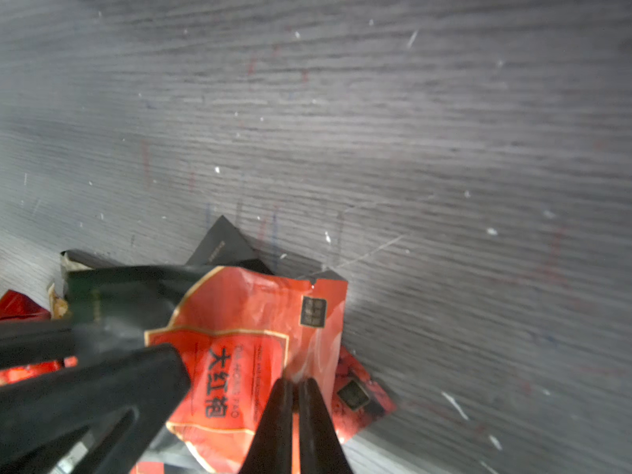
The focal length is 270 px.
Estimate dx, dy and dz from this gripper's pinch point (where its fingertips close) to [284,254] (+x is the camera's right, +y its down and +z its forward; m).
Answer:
(-0.008, -0.045, 0.000)

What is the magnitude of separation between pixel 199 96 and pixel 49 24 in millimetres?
98

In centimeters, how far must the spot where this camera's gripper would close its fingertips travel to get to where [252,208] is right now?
6.4

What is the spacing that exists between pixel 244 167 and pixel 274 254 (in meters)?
0.03

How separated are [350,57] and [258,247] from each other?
0.06 meters

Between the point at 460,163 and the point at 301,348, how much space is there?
0.07 meters

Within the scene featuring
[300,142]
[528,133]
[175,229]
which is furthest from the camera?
[175,229]

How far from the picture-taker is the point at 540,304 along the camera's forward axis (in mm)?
69

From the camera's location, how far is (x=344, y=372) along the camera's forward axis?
92 mm

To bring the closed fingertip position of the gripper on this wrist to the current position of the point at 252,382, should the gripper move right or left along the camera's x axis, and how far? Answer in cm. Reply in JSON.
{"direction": "left", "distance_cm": 1.9}

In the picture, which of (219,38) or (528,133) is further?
(219,38)

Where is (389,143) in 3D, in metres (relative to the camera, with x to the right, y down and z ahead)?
(0.020, -0.024, 0.075)

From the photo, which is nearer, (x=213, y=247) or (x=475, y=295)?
(x=475, y=295)

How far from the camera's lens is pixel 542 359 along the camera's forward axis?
0.07 meters

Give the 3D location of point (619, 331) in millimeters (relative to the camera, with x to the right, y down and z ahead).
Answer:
(70, 21, 65)

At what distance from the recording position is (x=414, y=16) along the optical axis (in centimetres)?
6.8

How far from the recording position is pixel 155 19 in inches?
3.81

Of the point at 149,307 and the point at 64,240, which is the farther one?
the point at 64,240

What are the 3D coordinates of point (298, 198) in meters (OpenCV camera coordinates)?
(-0.006, -0.012, 0.089)

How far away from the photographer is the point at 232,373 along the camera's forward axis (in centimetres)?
9.2

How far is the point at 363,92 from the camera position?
0.07 metres

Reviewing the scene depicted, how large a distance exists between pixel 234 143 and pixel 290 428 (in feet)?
0.28

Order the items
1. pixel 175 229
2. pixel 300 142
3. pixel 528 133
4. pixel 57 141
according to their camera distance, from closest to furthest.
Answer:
1. pixel 528 133
2. pixel 300 142
3. pixel 175 229
4. pixel 57 141

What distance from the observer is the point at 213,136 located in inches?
3.80

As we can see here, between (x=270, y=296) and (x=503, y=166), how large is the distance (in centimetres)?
7.5

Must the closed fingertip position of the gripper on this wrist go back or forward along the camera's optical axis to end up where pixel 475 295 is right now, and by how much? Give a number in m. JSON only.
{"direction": "back", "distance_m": 0.020}

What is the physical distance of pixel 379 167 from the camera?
0.08 meters
